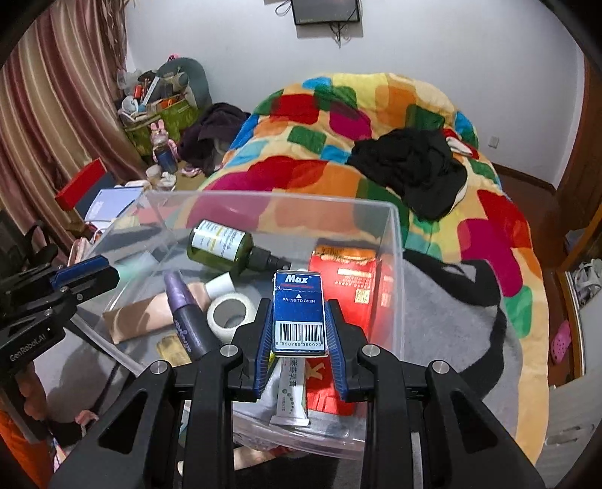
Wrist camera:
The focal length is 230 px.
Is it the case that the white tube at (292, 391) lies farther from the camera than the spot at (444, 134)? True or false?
False.
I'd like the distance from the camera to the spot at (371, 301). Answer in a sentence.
The photo places the spot at (371, 301) at a depth of 165 mm.
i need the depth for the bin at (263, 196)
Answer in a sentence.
The distance from the camera to the bin at (263, 196) is 185 mm.
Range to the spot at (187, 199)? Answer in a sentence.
The z-distance from the camera to the spot at (187, 199) is 210 mm.
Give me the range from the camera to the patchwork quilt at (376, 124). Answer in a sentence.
Judging by eye, the patchwork quilt at (376, 124) is 632 mm from the camera.
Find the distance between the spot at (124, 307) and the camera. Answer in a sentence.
Measured from the camera, the spot at (124, 307) is 172 mm away.
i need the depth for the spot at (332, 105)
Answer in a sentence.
From the viewpoint of this photo, the spot at (332, 105) is 622 mm away.
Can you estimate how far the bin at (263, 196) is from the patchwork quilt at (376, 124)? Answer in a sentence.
The direct distance between the patchwork quilt at (376, 124) and the bin at (263, 196) works out to 637 mm.
